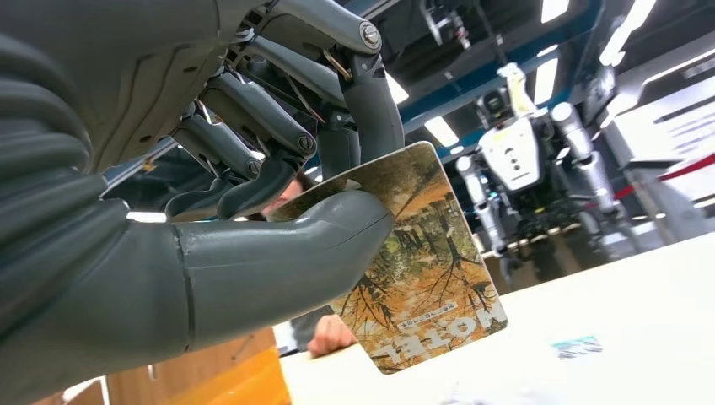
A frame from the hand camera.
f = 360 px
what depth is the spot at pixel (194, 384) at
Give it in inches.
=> Roughly 8.4 in.
